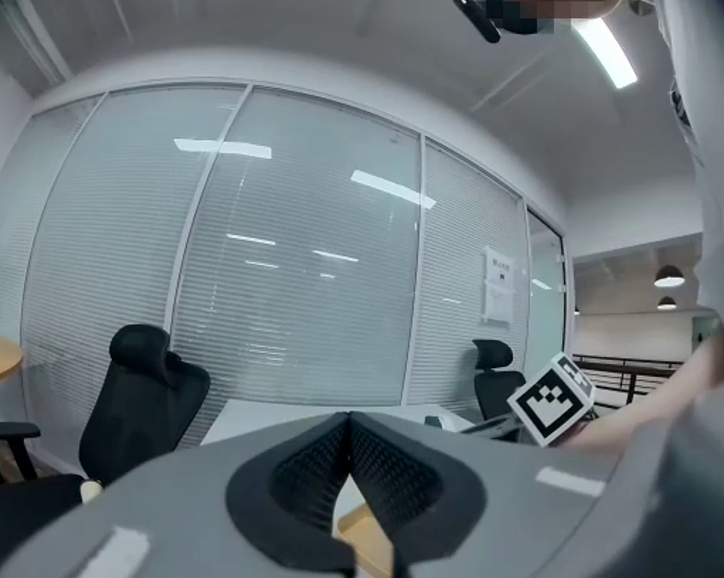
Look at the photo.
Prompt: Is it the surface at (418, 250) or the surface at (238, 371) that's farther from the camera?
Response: surface at (418, 250)

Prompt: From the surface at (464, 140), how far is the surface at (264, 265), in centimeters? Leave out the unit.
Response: 179.4

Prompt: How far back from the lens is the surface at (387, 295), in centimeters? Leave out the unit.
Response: 102.8

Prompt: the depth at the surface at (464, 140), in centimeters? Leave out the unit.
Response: 150.3

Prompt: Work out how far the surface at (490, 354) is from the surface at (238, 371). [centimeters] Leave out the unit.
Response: 127.3

